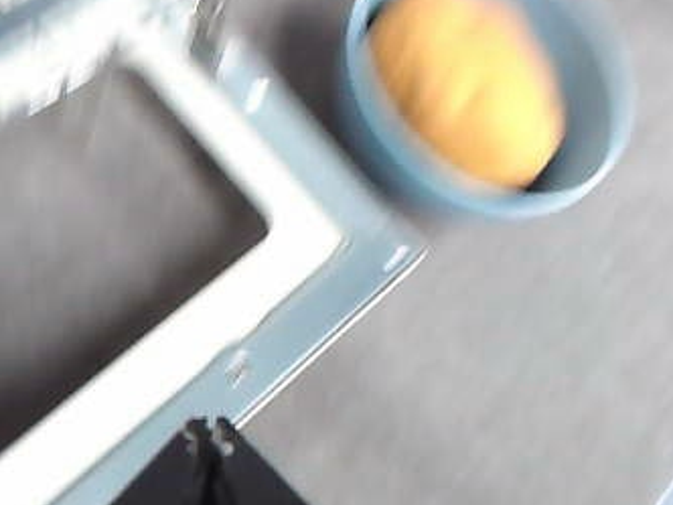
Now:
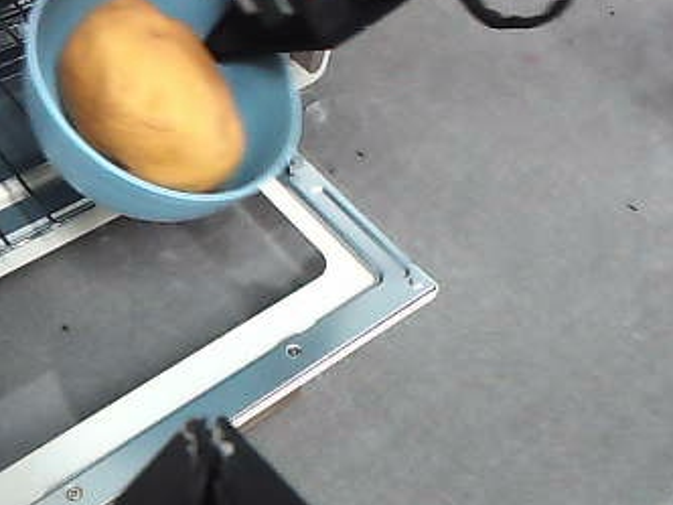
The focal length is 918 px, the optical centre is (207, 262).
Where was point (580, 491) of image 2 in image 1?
[558, 498]
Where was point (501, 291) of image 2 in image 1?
[470, 225]
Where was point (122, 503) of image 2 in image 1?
on the gripper
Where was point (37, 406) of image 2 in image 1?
out of view
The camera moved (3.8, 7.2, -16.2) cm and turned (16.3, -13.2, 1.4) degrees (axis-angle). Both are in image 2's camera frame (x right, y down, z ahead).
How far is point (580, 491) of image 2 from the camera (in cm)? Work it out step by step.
Same point in image 1: (558, 498)
Lens distortion: small
With the camera's turn undone = (558, 498) rotated by (-16.3, 13.2, -1.4) degrees = (915, 854)
Disparity in y = 854 − 491 = 363 px
Pixels from centre = 854 − 262 = 592 px
Depth = (focal length × move down − pixels from centre × move ahead) / disparity = (918 × 7.2 − 592 × (-16.2)) / 363 = (6609.6 − (-9590.4)) / 363 = 16200 / 363 = 44.6 cm
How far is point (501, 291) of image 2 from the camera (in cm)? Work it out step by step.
Same point in image 1: (470, 225)
Lens distortion: small
With the camera's turn undone = (470, 225) rotated by (-16.3, 13.2, -1.4) degrees = (736, 492)
Disparity in x = 736 − 501 = 235 px
Pixels from centre = 736 − 207 = 529 px
Depth = (focal length × move right − pixels from centre × move ahead) / disparity = (918 × 3.8 − 529 × (-16.2)) / 235 = (3488.4 − (-8569.8)) / 235 = 12058.2 / 235 = 51.3 cm
